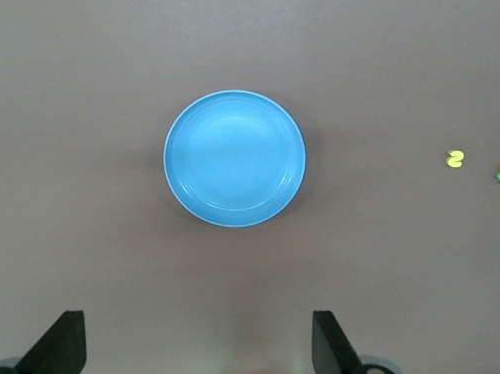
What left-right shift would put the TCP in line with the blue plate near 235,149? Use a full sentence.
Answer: For the fingers to line up with the blue plate near 235,149, the hand should shift 0.026 m right.
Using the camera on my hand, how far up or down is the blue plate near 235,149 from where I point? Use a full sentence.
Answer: Looking through the wrist camera, the vertical separation between the gripper's forward line and the blue plate near 235,149 is 0.062 m up.
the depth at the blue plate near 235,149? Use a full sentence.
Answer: The range from the camera to the blue plate near 235,149 is 0.552 m.
